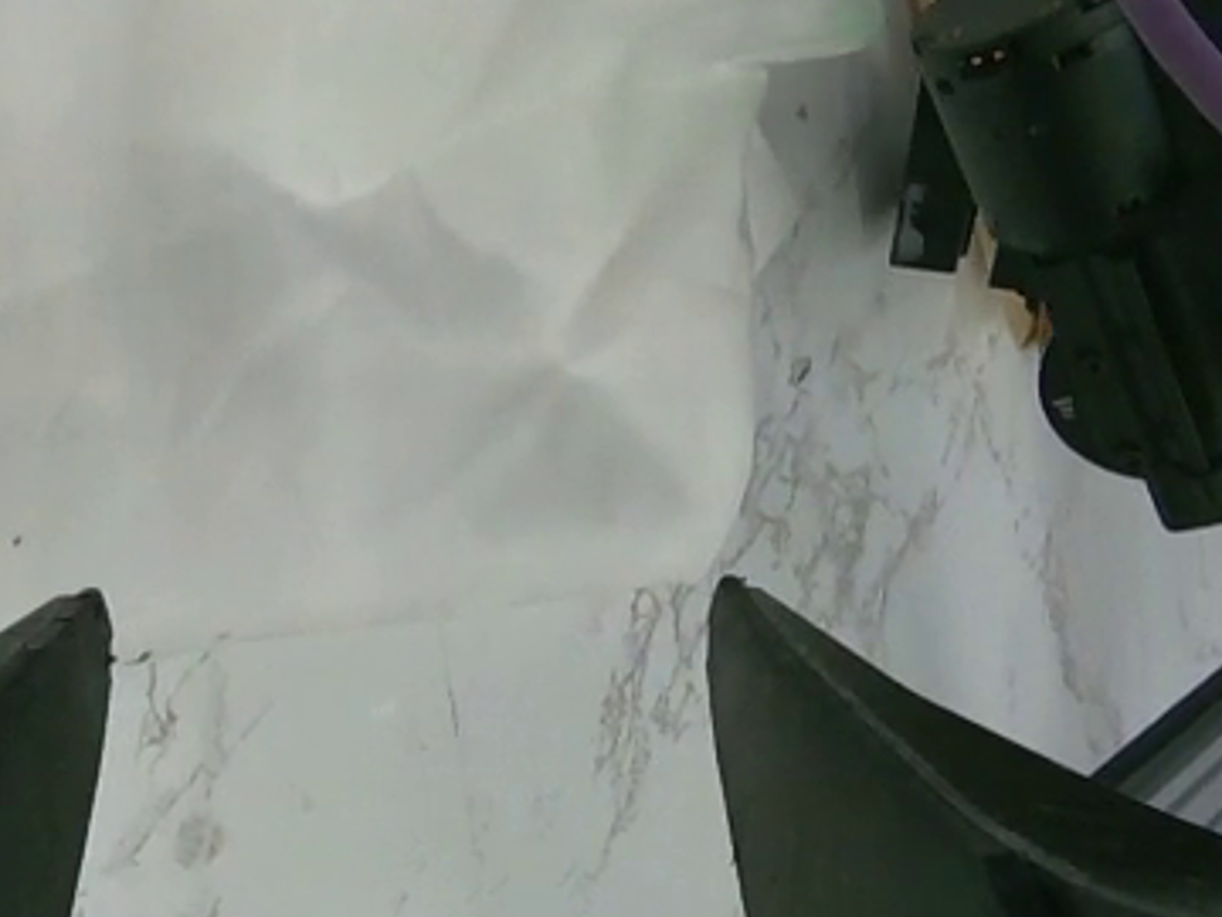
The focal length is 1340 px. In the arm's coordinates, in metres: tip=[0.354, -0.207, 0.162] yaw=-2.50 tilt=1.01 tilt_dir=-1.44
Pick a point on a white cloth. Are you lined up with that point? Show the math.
White cloth: pixel (191, 178)
Spot straight below the gripper: (29, 537)
Error right in the image ≈ 0.036 m
Error up in the image ≈ 0.068 m
Image right, in the arm's axes = (cos(yaw), sin(yaw)) = (cos(-2.50), sin(-2.50)) = (-0.801, -0.598)
Image up, in the arm's axes = (-sin(yaw), cos(yaw)) = (0.598, -0.801)
Move = error right × image right + error up × image up = 0.036 × (-0.801, -0.598) + 0.068 × (0.598, -0.801) = (0.012, -0.076) m
Goal = tip + move = (0.354, -0.207) + (0.012, -0.076) = (0.366, -0.283) m
Length of the move = √(0.012² + (-0.076)²) = 0.077 m
Lined up (within 0.02 m)? 0.077 ≥ 0.02, so no
